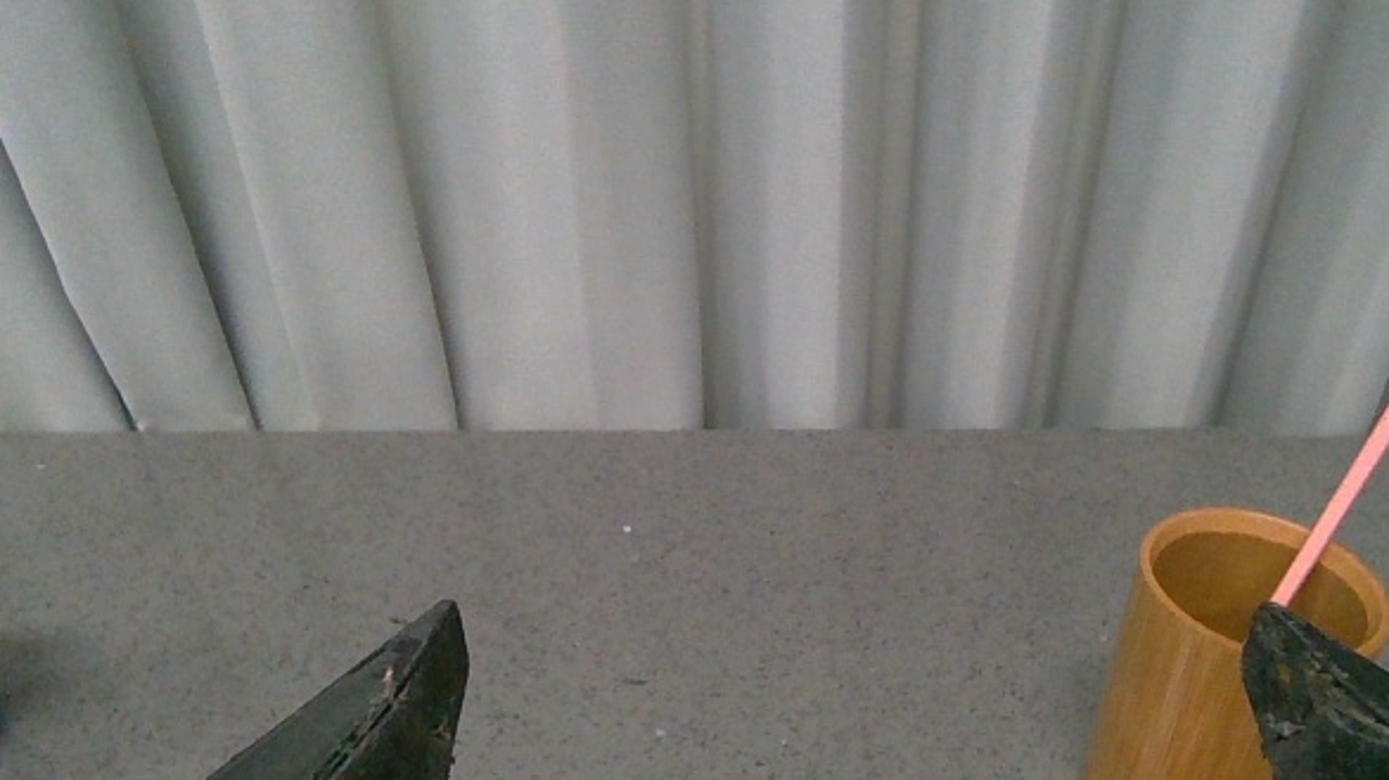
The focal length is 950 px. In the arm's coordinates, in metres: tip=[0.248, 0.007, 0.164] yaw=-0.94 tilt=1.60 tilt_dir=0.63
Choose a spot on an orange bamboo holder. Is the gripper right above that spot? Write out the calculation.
Orange bamboo holder: pixel (1221, 710)
Spot straight below the gripper: below the picture
Gap right in the picture ≈ 0.141 m
Gap up in the picture ≈ 0.153 m
Picture right, in the arm's axes = (cos(yaw), sin(yaw)) = (cos(-0.94), sin(-0.94)) = (0.590, -0.808)
Picture up, in the arm's axes = (-sin(yaw), cos(yaw)) = (0.808, 0.590)
Move = gap right * picture right + gap up * picture up = 0.141 * (0.590, -0.808) + 0.153 * (0.808, 0.590) = (0.207, -0.024) m
Target = tip + move = (0.248, 0.007) + (0.207, -0.024) = (0.455, -0.017) m
Distance to move = sqrt(0.207^2 + (-0.024)^2) = 0.208 m
Lined up (within 0.02 m)? 0.208 >= 0.02, so no
